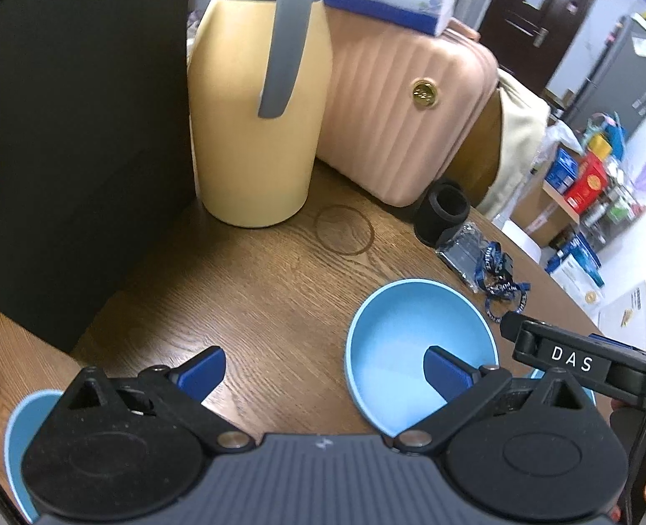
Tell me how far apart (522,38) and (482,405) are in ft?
15.64

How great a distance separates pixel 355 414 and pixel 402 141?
0.29 metres

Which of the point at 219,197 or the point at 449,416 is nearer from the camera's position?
the point at 449,416

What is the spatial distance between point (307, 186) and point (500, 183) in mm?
398

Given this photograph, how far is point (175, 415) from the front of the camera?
2.61 inches

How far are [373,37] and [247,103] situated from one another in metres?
0.16

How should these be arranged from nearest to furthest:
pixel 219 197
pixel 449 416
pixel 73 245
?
pixel 449 416
pixel 73 245
pixel 219 197

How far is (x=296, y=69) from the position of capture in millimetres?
177

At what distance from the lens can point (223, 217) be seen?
0.35 metres

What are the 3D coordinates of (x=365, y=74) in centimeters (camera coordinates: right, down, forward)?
(4.6, -20.6, 29.4)

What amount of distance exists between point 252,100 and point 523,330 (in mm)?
248

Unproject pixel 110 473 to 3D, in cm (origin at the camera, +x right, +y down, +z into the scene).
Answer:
(-4.0, 3.9, 3.8)

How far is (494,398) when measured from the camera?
0.07 meters

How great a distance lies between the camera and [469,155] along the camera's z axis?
1.737 feet

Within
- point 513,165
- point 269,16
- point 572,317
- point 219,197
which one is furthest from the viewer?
point 513,165

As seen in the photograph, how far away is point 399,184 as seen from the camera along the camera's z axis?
365mm

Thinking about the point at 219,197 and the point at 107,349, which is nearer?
the point at 107,349

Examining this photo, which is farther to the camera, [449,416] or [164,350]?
[164,350]

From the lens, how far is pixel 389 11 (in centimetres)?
22.1

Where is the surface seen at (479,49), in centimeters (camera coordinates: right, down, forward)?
(17.4, -24.0, 25.5)

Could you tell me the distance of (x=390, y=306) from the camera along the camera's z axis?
0.932 ft

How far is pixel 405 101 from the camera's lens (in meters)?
0.29

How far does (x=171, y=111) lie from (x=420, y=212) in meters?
0.31
